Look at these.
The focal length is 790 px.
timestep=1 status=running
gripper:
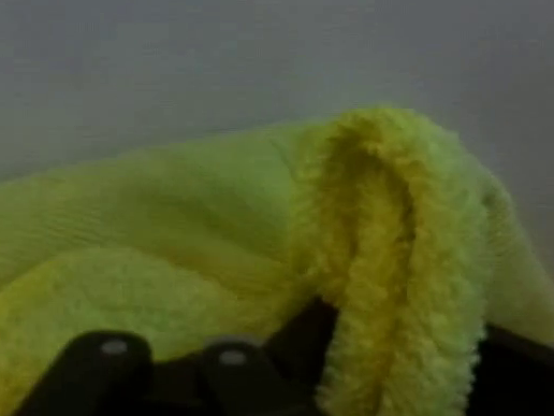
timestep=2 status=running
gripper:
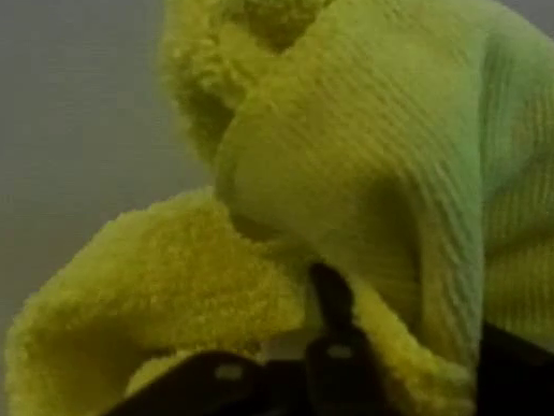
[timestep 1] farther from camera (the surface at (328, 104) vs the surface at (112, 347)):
the surface at (328, 104)
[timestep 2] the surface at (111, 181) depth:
32.4 centimetres
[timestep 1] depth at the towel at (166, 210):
17.7 centimetres
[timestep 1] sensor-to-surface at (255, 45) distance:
18.5 centimetres
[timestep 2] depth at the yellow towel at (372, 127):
13.4 centimetres
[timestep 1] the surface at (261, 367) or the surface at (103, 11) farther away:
the surface at (103, 11)
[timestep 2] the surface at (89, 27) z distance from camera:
30.4 centimetres
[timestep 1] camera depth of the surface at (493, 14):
18.4 centimetres
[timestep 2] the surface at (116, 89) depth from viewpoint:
31.3 centimetres
